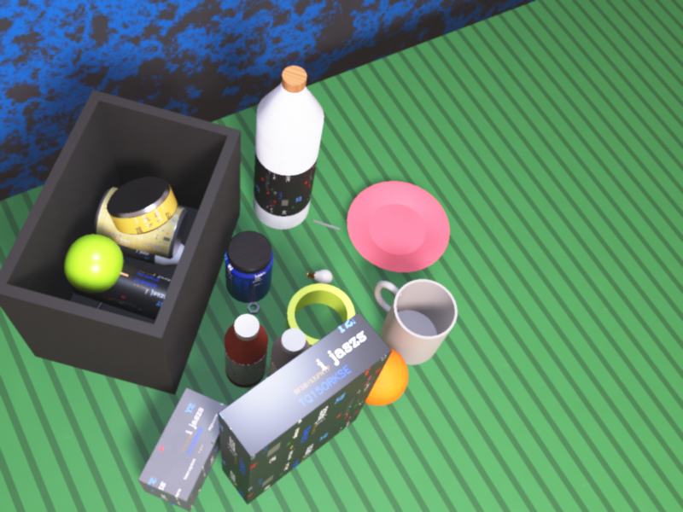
Estimate the camera's range to the can at pixel [142, 206]. I need it in millimetres. Roughly is fine.
Answer:
962 mm.
Is it the box at pixel [300, 407] or the bottle at pixel [246, 352] that's closer to the camera?
Answer:
The box.
Which is farther from the spot the photo was taken from, the spot at [165, 283] or the spot at [578, 180]?
Answer:
The spot at [578, 180].
Pick the farther one: the spot at [547, 204] or the spot at [407, 383].
Answer:
The spot at [547, 204].
How far back from the lens is the spot at [254, 262]? I need it in millimetres. Roughly is fine.
Answer:
1036 mm.
Who's closer to the camera, the spot at [61, 46] or the spot at [358, 459]?
Answer:
The spot at [358, 459].
What is the direct line distance between the bottle at pixel [246, 352] and the can at pixel [142, 206]? I need it in millimetres. Roughly is fine.
Answer:
225 mm.
